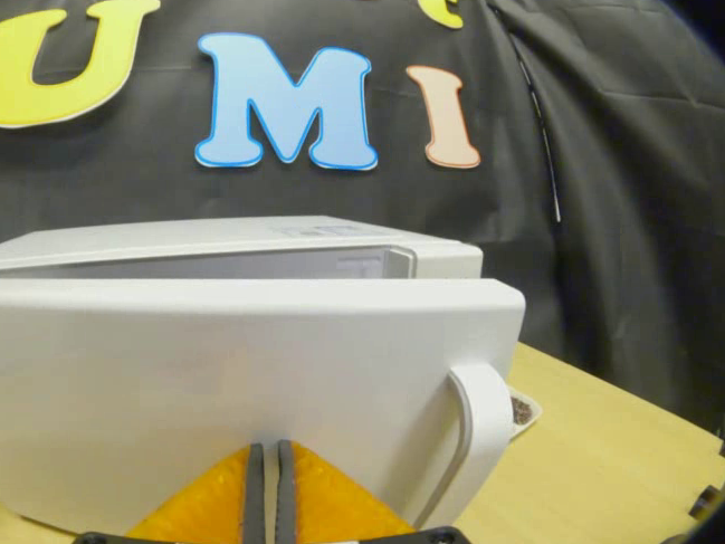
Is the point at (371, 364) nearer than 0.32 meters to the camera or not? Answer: yes
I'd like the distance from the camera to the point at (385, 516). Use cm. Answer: 8.5 centimeters, roughly.
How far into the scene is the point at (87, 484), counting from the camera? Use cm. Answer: Its depth is about 11.0 centimeters.
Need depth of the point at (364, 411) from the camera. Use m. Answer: The camera is 0.148 meters from the point at (364, 411).
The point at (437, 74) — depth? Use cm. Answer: That's 79.7 centimeters.
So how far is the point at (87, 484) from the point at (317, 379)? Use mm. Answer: 140 millimeters or so.
